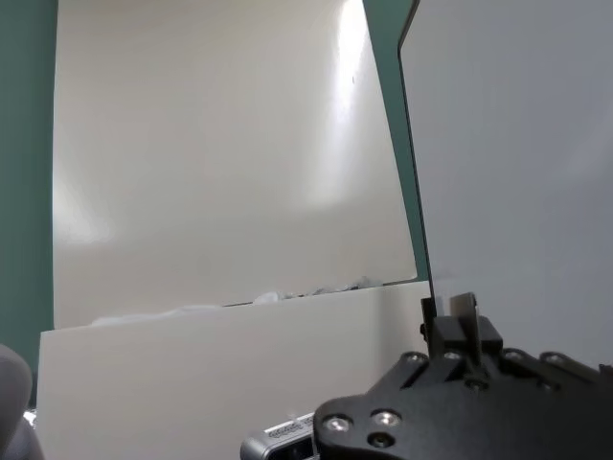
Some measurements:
(1) Answer this for the image: the spot at pixel <83, 388> closer to the camera than the spot at pixel <155, 267>?
Solution: Yes
(2) Checking: how far is the spot at pixel <278, 87> from my camera right now?
Solution: I'd say 146.5 centimeters.
(3) At what distance from the camera does the spot at pixel <138, 373> appear?
Solution: About 114.4 centimeters from the camera.
(4) If you stretched a string from the spot at pixel <494, 126> straight to the spot at pixel <278, 87>, how long would it be?
Solution: About 97.7 centimeters, straight-line.
(5) Compute the depth of the spot at pixel <425, 346> in camera coordinates.
Solution: About 107.9 centimeters from the camera.
